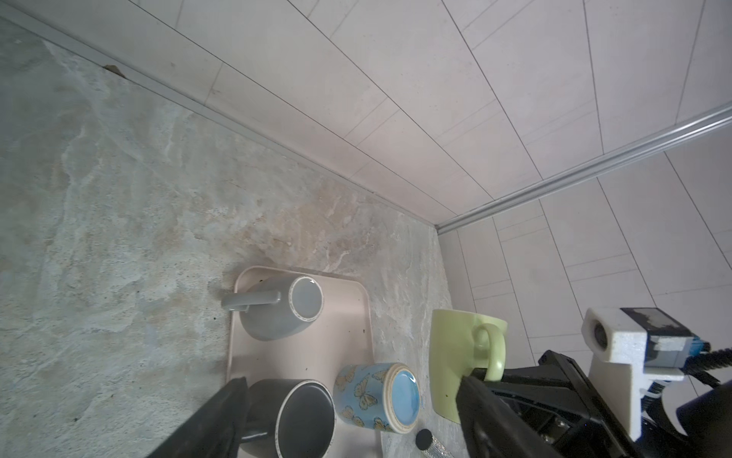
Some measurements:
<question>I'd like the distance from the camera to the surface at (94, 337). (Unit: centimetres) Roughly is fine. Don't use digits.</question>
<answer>Twenty-five centimetres.</answer>
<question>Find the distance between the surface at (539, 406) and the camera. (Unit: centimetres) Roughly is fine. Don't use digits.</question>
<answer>Twenty-one centimetres.</answer>
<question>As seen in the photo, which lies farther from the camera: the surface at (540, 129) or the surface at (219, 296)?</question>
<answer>The surface at (540, 129).</answer>
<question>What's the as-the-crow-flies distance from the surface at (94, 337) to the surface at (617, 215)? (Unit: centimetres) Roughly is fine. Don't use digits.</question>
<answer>One hundred two centimetres.</answer>
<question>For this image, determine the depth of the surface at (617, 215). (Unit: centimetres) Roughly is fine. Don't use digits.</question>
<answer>Sixty-four centimetres.</answer>
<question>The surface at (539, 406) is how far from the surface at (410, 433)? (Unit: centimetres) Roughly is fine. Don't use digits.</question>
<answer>Thirty-nine centimetres.</answer>
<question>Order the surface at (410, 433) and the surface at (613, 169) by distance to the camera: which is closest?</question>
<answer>The surface at (410, 433).</answer>
